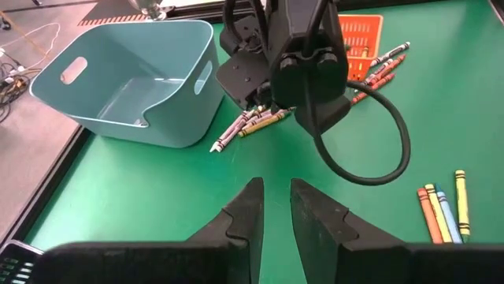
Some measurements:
How far to go forward till I'm level with the loose crayons at (252, 122), in inches? -> approximately 11.6 inches
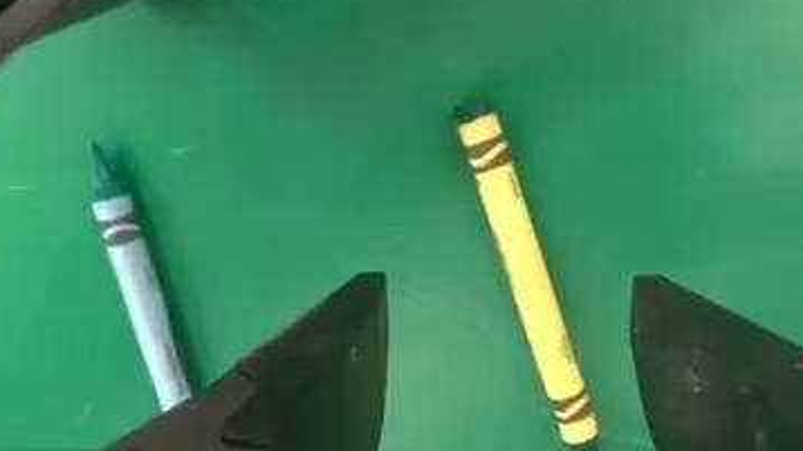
How far to go forward till I'm level with the yellow crayon at (528, 286), in inches? -> approximately 1.8 inches
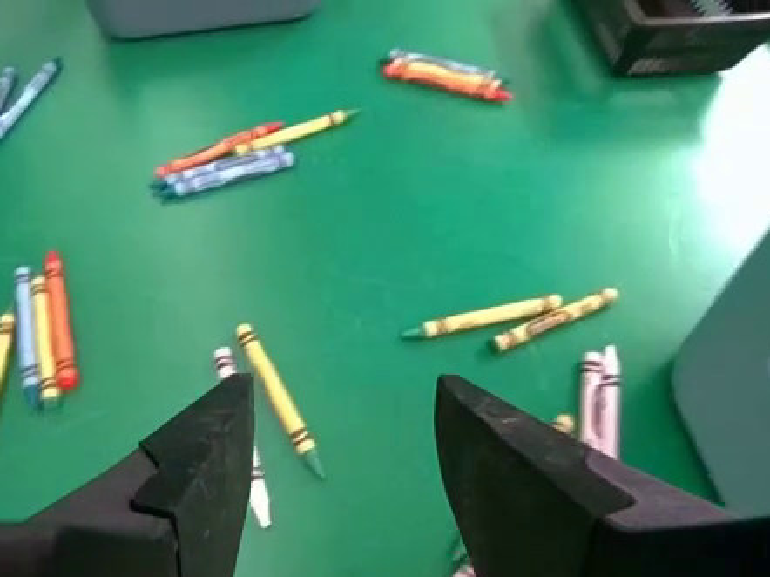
How far to go forward till I'm level with the lone yellow crayon at (277, 400), in inches? -> approximately 6.1 inches
